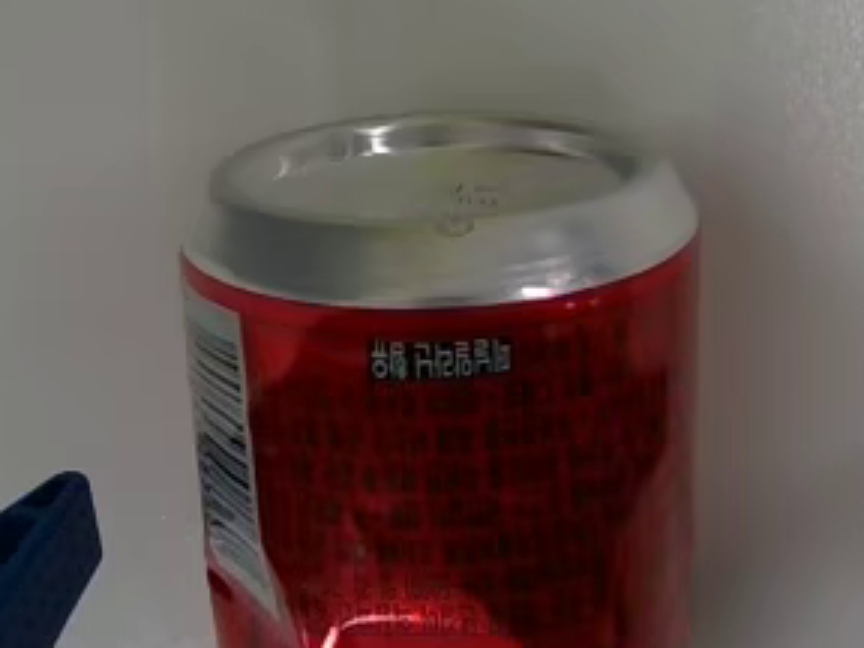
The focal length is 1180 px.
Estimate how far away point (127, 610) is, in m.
0.17
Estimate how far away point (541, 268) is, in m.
0.10
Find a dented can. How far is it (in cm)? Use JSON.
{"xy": [454, 607], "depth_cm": 10.7}
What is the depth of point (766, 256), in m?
0.14
